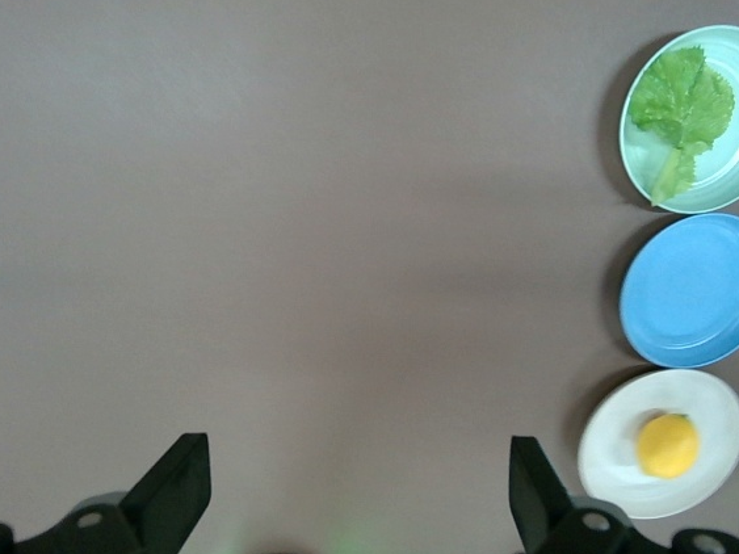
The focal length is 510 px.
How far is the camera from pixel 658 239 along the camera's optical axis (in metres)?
0.57

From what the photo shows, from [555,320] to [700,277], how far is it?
0.18 metres

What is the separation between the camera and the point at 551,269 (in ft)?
1.97

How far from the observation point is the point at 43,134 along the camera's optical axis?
534 mm

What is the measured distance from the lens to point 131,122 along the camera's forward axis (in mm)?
534

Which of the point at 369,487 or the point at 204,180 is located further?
the point at 369,487

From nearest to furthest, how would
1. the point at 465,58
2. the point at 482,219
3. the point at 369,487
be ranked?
the point at 465,58, the point at 482,219, the point at 369,487

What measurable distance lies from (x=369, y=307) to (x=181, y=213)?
234 mm

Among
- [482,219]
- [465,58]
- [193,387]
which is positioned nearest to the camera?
[465,58]

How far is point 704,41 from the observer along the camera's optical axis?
518mm

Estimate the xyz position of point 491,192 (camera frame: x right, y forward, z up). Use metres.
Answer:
(0.139, 0.570, 0.096)

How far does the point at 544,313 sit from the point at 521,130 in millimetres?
221

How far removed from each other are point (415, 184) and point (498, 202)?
9.8 cm

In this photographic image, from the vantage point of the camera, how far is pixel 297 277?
0.59 m

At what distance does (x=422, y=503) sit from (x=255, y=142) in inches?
20.11

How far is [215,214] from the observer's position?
1.853 feet

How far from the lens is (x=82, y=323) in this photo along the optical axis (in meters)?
0.59

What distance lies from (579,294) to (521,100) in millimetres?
242

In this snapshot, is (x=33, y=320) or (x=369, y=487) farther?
(x=369, y=487)

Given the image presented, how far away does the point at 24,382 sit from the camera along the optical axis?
612 mm

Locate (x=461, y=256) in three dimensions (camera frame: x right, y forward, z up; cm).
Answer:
(10.8, 59.0, 2.4)

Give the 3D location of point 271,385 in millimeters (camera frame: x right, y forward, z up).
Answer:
(-119, 628, -132)

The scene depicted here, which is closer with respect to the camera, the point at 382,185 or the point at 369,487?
the point at 382,185
